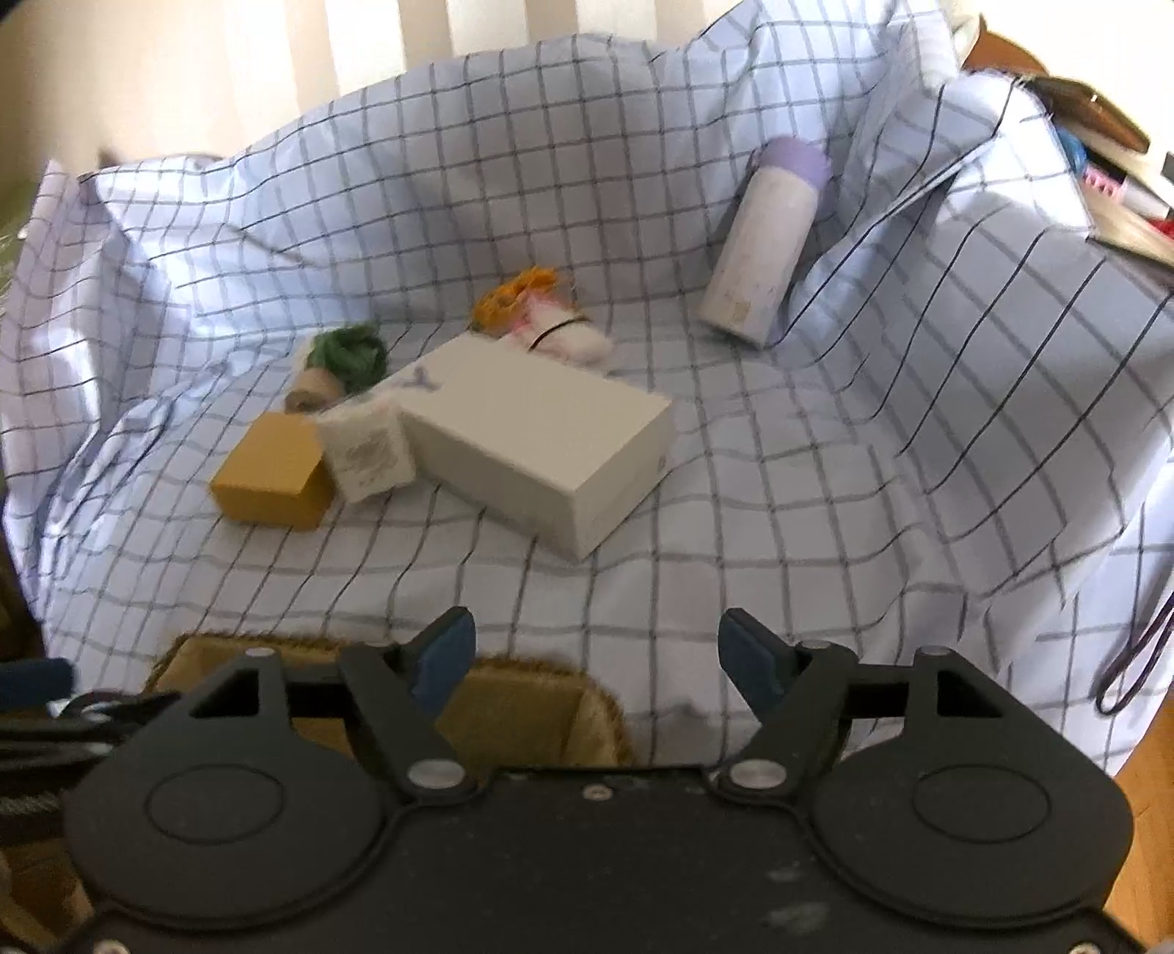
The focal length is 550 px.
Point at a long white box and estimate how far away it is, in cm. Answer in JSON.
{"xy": [543, 448], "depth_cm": 27.8}
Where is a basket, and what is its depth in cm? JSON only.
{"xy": [588, 704], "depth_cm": 22.0}
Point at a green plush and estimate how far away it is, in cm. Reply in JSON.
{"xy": [348, 352], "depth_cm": 39.5}
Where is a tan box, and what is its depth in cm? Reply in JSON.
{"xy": [271, 478], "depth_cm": 31.0}
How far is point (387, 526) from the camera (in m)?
0.32
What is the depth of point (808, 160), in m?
0.37
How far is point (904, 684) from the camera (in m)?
0.07
